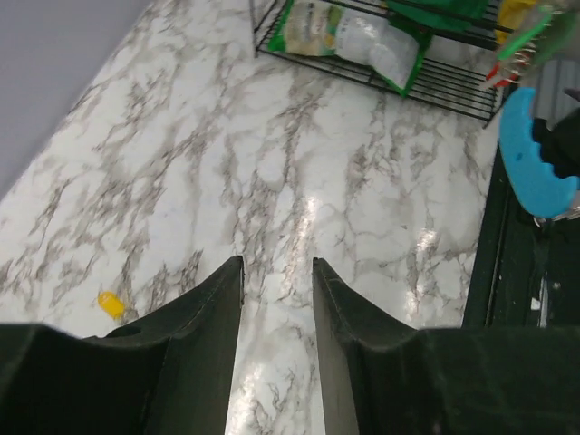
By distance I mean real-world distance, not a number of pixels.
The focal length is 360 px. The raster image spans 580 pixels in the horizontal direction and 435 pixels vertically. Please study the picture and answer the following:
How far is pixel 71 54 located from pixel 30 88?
94 millimetres

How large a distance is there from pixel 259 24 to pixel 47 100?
38.3 centimetres

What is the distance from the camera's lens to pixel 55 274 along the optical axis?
506mm

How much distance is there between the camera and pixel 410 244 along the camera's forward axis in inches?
20.52

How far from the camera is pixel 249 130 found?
0.596 meters

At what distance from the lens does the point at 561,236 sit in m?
0.522

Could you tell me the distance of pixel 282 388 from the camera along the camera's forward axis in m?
0.451

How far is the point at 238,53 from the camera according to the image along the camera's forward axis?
65.9 centimetres

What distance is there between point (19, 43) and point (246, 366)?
1.837 ft

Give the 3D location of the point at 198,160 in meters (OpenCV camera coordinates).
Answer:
(-0.152, -0.099, 0.575)

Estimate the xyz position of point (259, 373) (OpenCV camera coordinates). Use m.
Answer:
(-0.043, 0.197, 0.457)

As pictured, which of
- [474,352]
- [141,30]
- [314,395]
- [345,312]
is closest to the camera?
[474,352]

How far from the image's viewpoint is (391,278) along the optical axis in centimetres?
50.3

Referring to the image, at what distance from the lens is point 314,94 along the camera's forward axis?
623 millimetres

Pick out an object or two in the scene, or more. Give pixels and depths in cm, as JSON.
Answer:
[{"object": "basket", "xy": [435, 86], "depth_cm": 62.7}, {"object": "yellow key", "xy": [111, 304], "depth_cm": 48.9}]

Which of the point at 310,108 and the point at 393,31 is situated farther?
the point at 310,108

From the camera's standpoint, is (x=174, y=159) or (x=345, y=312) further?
(x=174, y=159)

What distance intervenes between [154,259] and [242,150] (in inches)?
8.62
